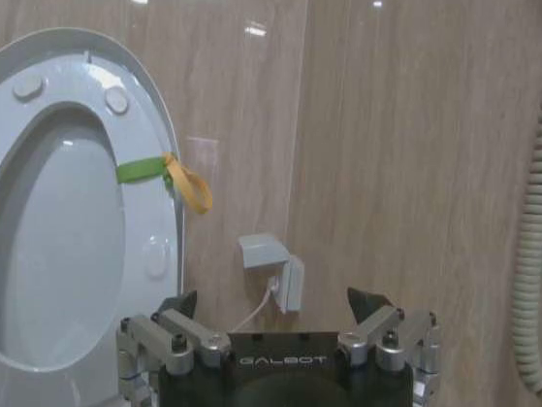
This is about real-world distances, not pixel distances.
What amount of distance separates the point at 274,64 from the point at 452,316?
2.191 ft

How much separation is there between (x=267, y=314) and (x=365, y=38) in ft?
1.884

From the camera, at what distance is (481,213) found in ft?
1.084

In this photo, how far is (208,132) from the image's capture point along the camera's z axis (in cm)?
84.1

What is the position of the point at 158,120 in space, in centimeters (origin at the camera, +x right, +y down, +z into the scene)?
(-19.1, -10.5, 52.1)

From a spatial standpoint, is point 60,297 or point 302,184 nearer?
point 60,297

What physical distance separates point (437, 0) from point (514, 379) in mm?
342

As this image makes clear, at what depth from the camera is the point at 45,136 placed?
49.4 cm

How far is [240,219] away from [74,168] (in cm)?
45.2

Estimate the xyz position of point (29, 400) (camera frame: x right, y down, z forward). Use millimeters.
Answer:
(-333, 204, 413)

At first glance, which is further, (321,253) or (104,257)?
(321,253)

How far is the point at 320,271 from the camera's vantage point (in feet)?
2.261

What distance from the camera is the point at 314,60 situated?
80.0 centimetres

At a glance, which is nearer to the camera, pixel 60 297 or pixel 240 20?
pixel 60 297

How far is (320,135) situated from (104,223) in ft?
1.572

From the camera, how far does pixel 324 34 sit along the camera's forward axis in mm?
752

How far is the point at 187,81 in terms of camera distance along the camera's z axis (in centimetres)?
81.5

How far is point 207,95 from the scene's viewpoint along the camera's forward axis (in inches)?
32.71

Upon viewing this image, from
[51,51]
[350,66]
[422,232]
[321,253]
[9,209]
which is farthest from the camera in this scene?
[321,253]

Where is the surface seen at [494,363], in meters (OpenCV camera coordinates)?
(0.218, 0.118, 0.307)

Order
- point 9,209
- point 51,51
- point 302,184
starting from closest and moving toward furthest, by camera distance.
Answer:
1. point 9,209
2. point 51,51
3. point 302,184

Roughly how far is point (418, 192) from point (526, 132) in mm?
140

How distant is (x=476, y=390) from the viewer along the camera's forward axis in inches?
12.70
